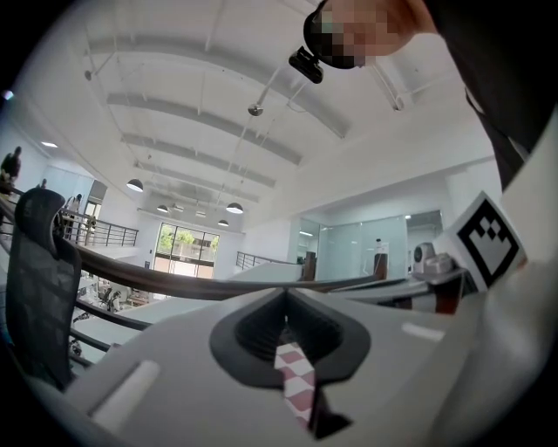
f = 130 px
### Could you estimate how far the surface at column 252, row 144 is from the camera?
about 300 cm

### Tell me the distance between the camera and the surface at column 257, row 145.
about 289 cm

### farther from camera: the surface at column 199, row 239 than the surface at column 306, row 238? Answer yes or no.
yes

### closer to camera: the surface at column 282, row 172 or the surface at column 162, row 220?
the surface at column 282, row 172

### Estimate depth: the surface at column 265, row 247.
about 452 cm

### If I drew a straight line from the surface at column 257, row 145 to the surface at column 199, row 239, how long would it be?
about 491 cm

### Please estimate how far the surface at column 306, row 238 lies from the surface at column 282, row 172.
about 234 cm

